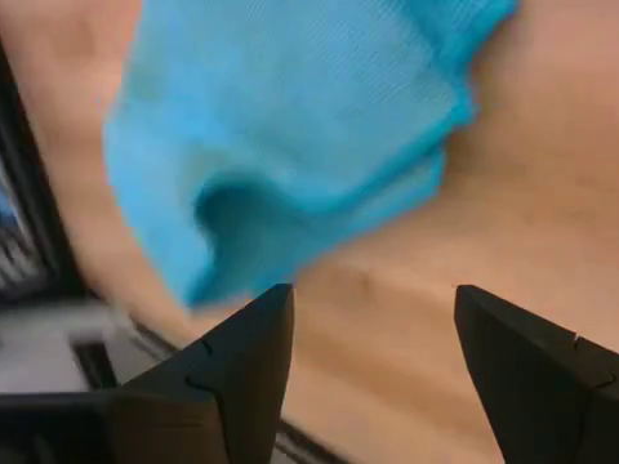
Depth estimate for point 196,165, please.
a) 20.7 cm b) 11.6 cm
a
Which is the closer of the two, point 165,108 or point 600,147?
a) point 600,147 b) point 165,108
a
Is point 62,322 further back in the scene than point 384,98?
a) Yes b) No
a
